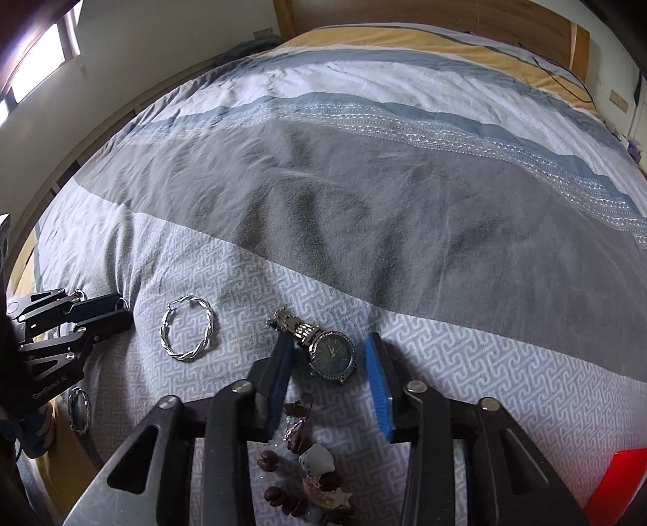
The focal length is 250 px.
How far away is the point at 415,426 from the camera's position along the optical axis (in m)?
0.060

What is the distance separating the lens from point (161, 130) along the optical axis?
381mm

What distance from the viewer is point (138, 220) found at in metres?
0.190

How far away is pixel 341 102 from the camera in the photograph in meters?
0.255

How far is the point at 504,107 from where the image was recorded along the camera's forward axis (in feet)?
0.820

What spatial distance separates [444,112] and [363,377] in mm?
300

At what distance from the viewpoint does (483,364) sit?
0.092m

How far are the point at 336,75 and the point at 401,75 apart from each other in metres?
0.123

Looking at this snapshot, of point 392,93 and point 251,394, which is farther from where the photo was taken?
point 392,93

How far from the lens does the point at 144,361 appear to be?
11.6cm

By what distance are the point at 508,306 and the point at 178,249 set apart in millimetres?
208

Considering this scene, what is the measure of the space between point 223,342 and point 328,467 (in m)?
0.080

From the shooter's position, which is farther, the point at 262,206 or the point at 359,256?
the point at 262,206

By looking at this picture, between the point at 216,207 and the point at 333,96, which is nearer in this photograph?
the point at 216,207

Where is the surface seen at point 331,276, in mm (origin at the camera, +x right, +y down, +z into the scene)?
(1, 0, 129)

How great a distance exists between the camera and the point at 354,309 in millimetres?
117

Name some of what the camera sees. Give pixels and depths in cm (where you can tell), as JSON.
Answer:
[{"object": "beaded bracelet", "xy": [307, 465]}, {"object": "twisted silver hoop", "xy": [186, 333]}, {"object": "silver watch", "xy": [332, 356], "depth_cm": 10.4}]

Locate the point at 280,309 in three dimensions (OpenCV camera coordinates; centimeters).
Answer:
(-2.5, 1.7, 12.3)
